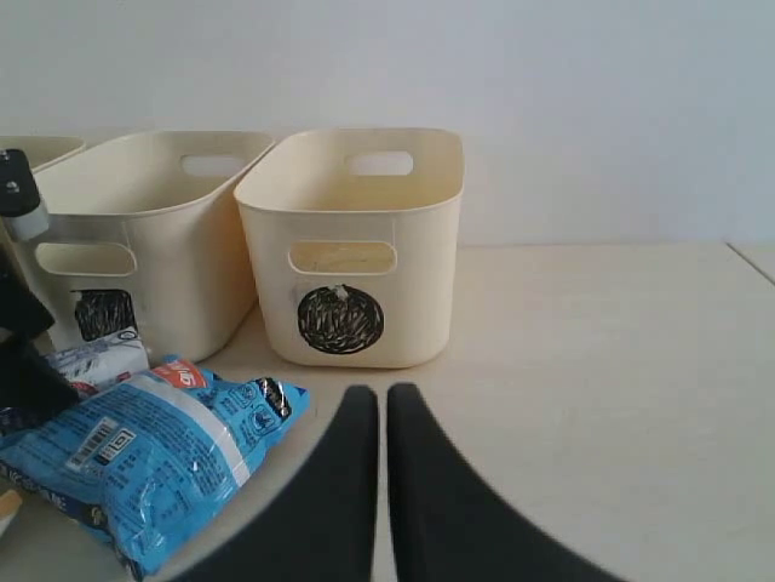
How far is the blue bag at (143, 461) from where the picture was taken? Use a full sentence. Relative to the camera, the blue bag sits at a depth of 13 inches.
Move the end effector until it points at the blue bag — how far in each direction, sideways and vertical? Use a full sentence. Before approaching the blue bag, the arm must first move 5 inches to the left and 6 inches down.
Estimate the camera's range to the circle bin at (351, 224). Use a full sentence. From where the picture was taken, the circle bin at (351, 224) is about 16 inches away.
am i left of the circle bin at (351, 224)
True or false? false
